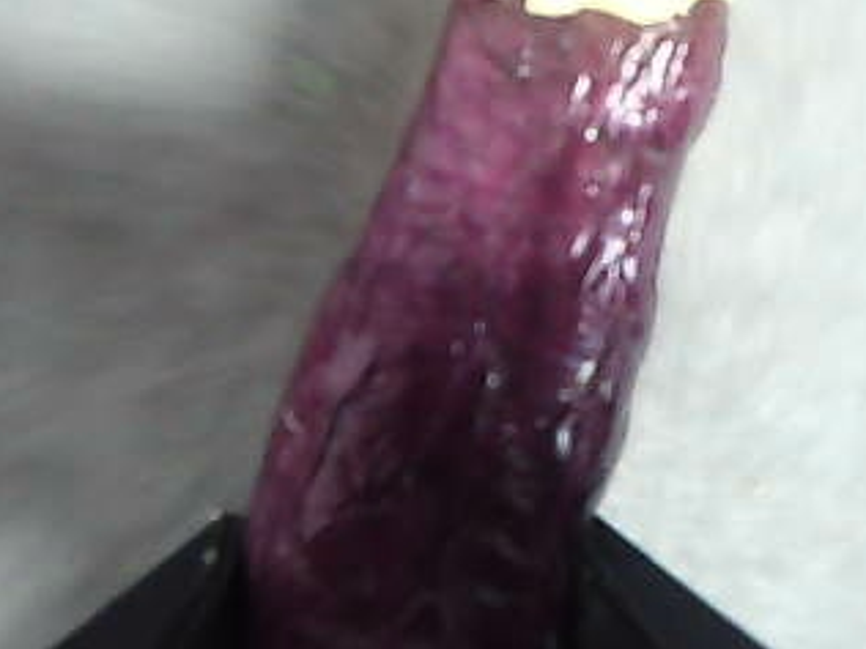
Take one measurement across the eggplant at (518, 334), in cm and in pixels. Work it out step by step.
Physical size: about 2.9 cm
Opposite edges: (329, 289), (636, 362)
Size in pixels = sqrt((636 - 329)^2 + (362 - 289)^2) = 316 px
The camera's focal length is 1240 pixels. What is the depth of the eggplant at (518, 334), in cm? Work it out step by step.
Distance = focal length * physical size / size in pixels = 1240 * 2.9 / 316 = 11.4 cm
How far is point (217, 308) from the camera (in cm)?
16.2
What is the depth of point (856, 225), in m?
0.167
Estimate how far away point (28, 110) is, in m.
0.155
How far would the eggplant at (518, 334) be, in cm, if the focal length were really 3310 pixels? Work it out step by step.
Distance = focal length * physical size / size in pixels = 3310 * 2.9 / 316 = 30.4 cm
